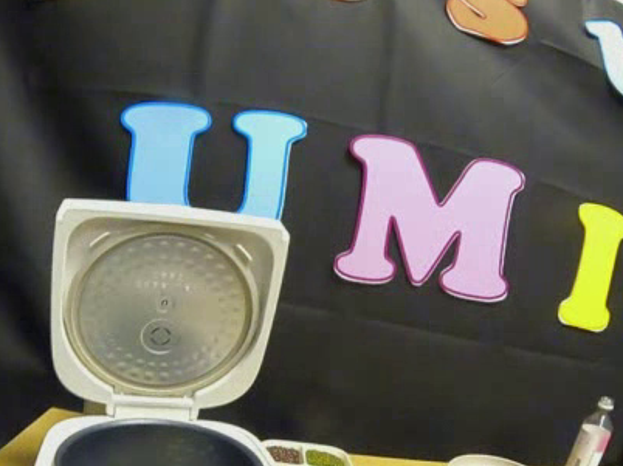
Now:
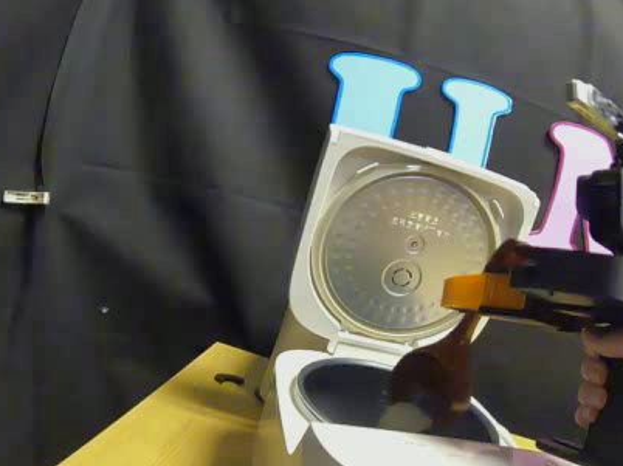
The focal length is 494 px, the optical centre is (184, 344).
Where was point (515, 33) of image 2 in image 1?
[309, 51]
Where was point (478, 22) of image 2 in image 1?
[270, 47]
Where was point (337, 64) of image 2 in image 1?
[128, 117]
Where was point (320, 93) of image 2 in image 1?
[115, 149]
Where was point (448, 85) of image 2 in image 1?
[240, 120]
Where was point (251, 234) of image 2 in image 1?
hidden
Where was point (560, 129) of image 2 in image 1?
[361, 143]
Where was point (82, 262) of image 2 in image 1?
out of view
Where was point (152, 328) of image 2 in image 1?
out of view
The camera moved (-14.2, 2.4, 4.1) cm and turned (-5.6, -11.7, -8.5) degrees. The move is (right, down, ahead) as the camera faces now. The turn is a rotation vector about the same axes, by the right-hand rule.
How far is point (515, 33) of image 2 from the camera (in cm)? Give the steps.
Same point in image 1: (309, 51)
Lens distortion: too large to triangulate
Estimated depth ≈ 57.7 cm
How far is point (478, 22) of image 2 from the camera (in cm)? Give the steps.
Same point in image 1: (270, 47)
Lens distortion: too large to triangulate
Estimated depth ≈ 60.0 cm
